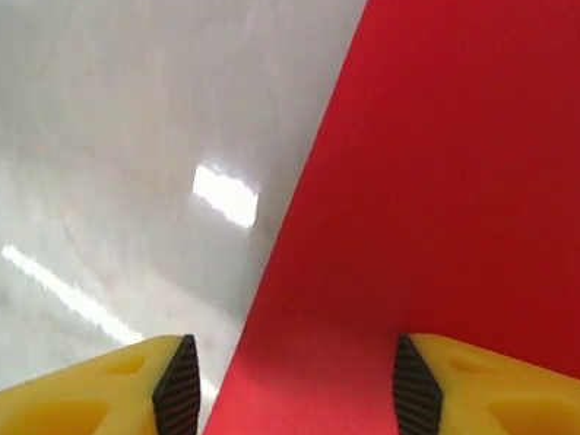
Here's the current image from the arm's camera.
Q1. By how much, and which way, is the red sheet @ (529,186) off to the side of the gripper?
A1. Maybe 3.2 centimeters right.

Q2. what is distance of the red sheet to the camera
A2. Estimated at 8.0 centimeters.

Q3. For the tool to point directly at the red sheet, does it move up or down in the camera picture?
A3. Go up.

